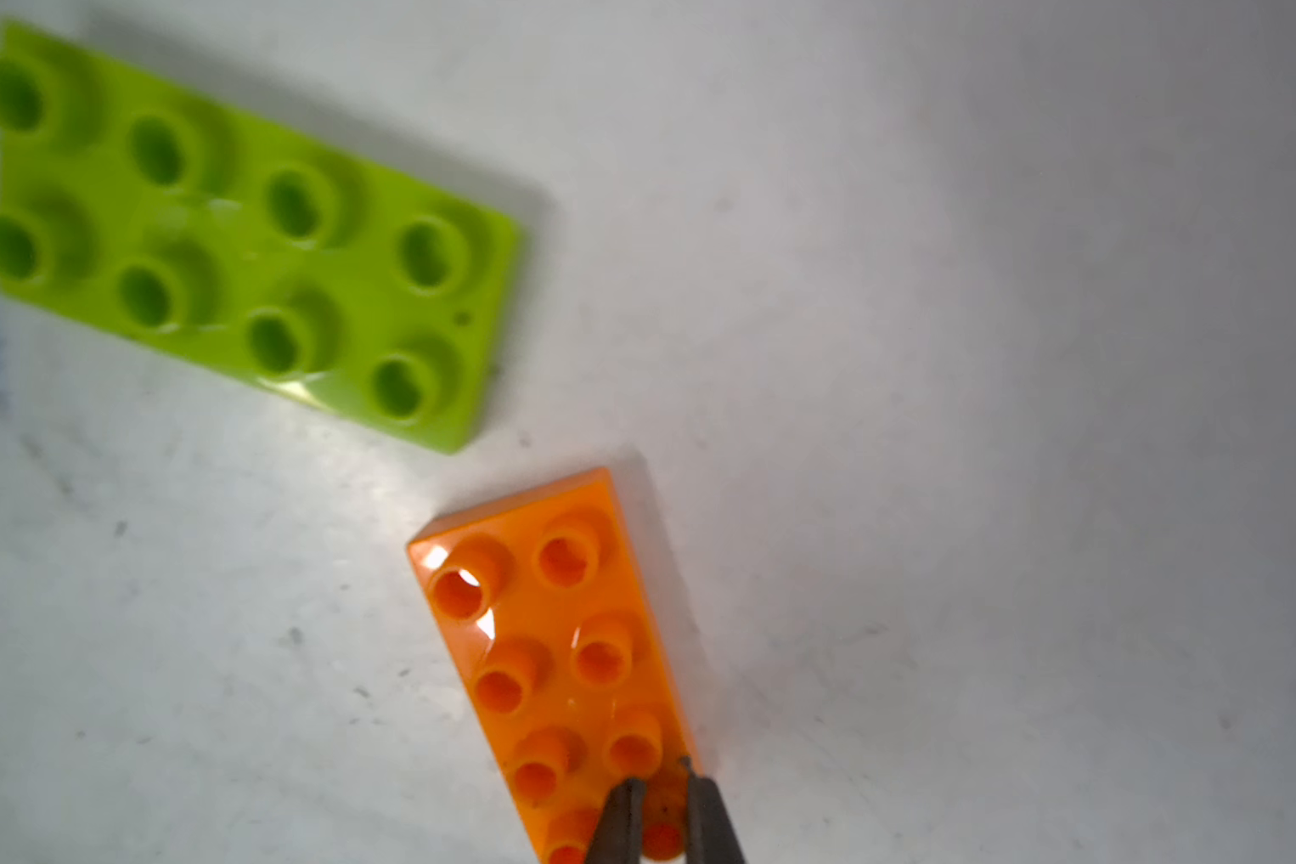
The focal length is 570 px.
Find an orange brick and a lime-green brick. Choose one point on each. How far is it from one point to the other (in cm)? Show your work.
Orange brick: at (525, 566), depth: about 8.5 cm
Lime-green brick: at (179, 223), depth: about 7.3 cm
Difference in the image plane: about 5.9 cm
Depth difference = 8.5 - 7.3 = 1.2 cm
Distance = sqrt(difference in the image plane^2 + depth difference^2) = sqrt(5.9^2 + 1.2^2) = 6.0 cm
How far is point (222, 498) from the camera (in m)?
0.092
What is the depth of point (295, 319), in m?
0.073
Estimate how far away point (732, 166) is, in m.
0.081
